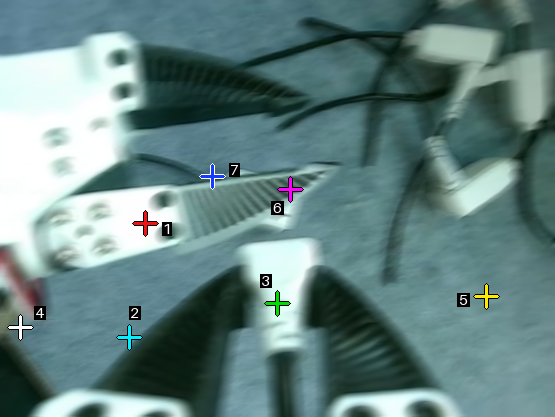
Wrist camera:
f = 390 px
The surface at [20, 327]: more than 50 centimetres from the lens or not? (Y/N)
N

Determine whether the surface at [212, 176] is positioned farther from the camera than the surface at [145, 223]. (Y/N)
Y

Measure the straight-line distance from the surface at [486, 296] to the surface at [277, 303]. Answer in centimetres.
24.6 centimetres

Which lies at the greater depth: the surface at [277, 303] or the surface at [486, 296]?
the surface at [486, 296]

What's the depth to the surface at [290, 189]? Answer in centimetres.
13.0 centimetres

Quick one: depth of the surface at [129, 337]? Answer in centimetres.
26.9 centimetres

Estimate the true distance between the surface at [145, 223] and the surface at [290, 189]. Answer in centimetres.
4.6 centimetres

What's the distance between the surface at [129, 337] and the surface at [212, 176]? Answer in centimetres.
12.4 centimetres

